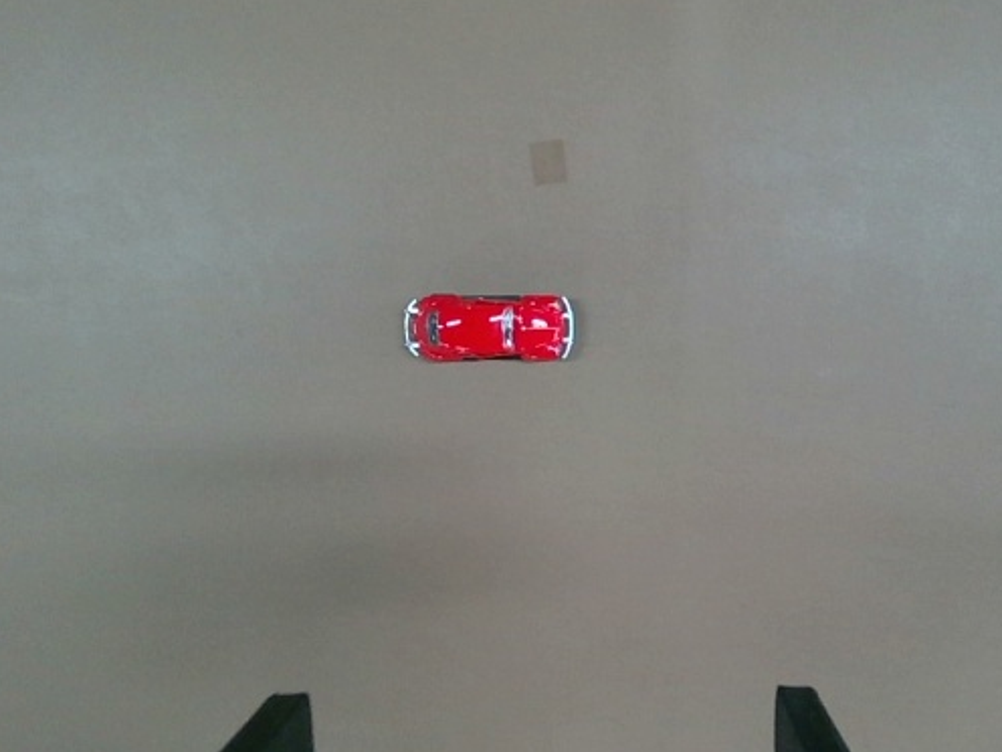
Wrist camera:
Question: How about the toy at (x=493, y=330), does it exceed 7 centimeters across? (yes/no)
Answer: no

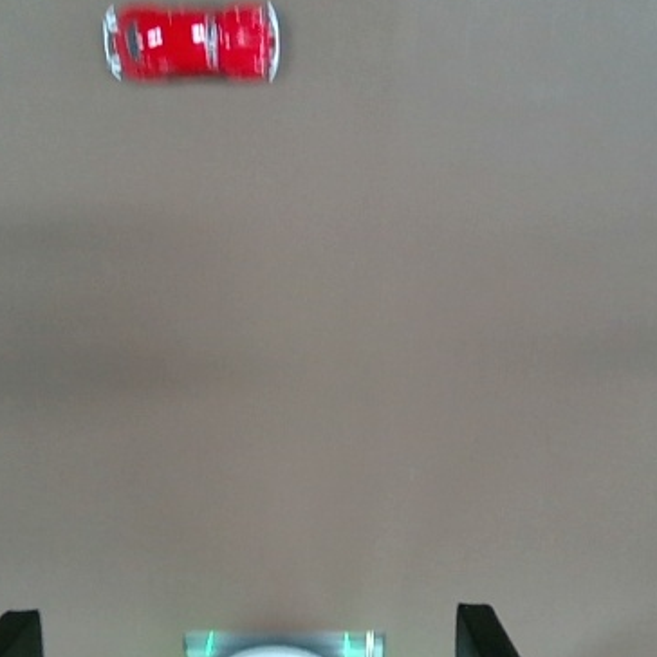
Question: How about the red beetle toy at (x=194, y=42), does it exceed 10 centimeters across? (yes/no)
Answer: no

